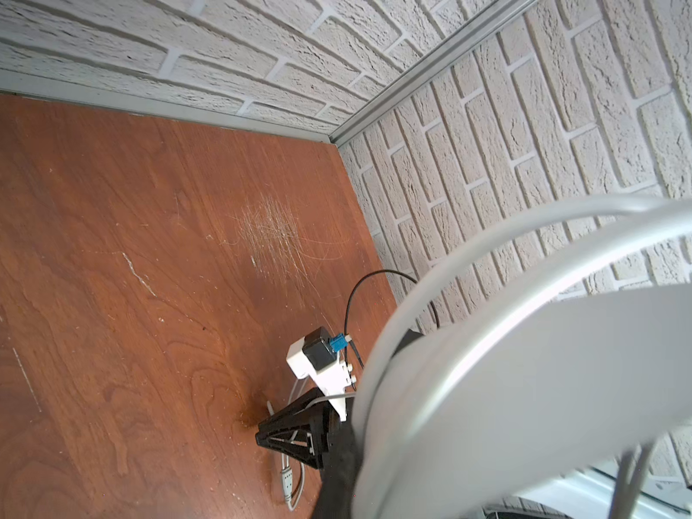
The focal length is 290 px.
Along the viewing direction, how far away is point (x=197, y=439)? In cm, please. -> 32.3
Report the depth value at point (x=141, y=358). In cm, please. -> 30.9
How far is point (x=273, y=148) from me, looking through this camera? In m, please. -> 0.553
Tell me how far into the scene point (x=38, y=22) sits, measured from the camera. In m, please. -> 0.297
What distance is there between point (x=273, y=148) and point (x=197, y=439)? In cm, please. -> 44.1
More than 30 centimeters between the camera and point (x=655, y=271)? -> yes
